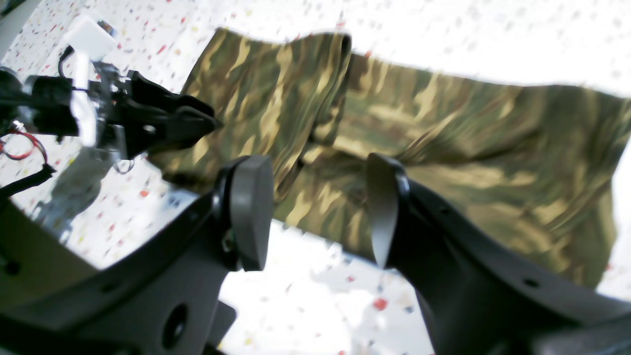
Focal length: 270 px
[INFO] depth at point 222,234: 85 mm
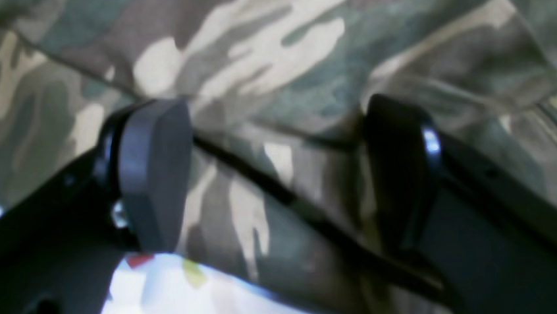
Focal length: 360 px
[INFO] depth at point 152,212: 81 mm
